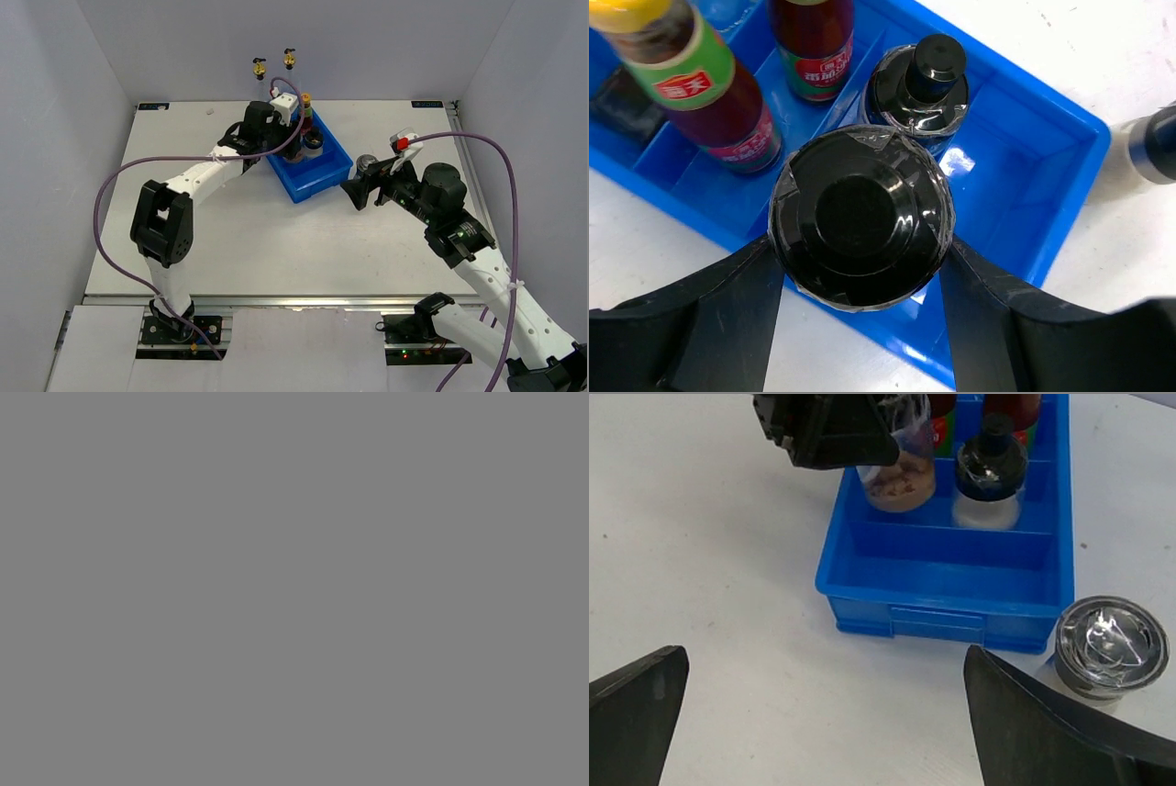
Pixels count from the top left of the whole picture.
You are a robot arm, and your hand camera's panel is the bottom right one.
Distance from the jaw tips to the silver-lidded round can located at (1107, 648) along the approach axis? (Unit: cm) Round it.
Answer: 8
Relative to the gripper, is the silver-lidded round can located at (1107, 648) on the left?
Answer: No.
